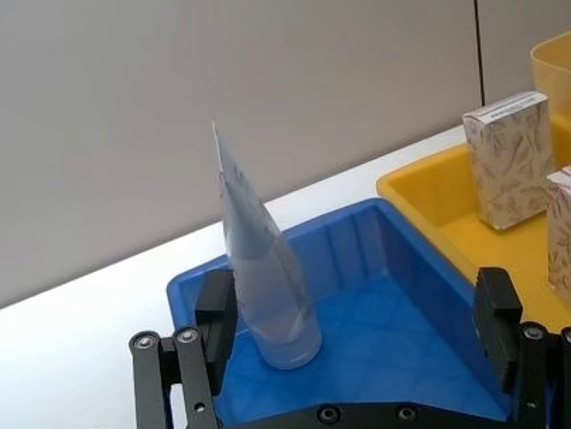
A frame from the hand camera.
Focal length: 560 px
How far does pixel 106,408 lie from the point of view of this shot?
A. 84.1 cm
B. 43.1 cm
B
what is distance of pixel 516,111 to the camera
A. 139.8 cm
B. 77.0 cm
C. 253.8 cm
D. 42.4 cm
D
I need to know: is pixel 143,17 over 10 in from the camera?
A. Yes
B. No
A
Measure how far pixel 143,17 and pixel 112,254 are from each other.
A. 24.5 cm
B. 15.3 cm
A
